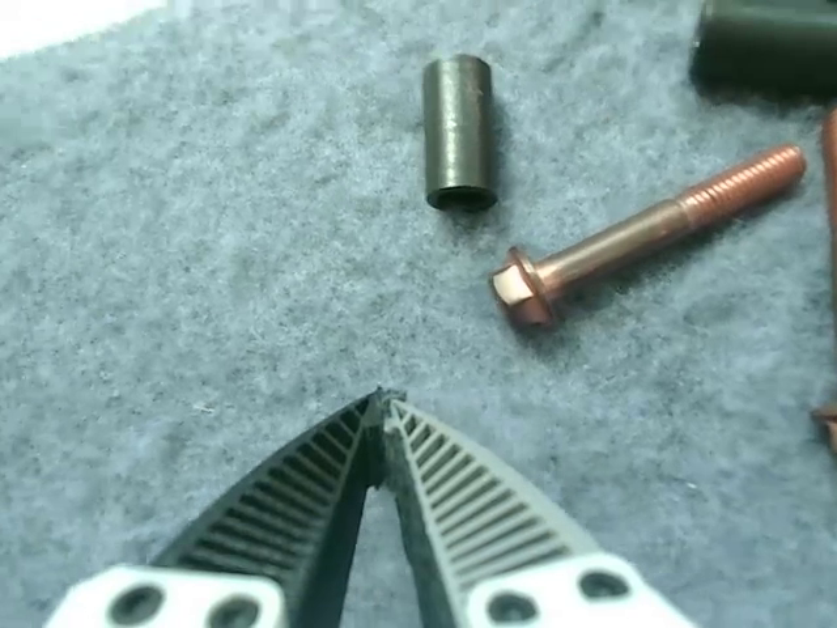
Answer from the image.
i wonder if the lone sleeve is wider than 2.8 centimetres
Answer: no
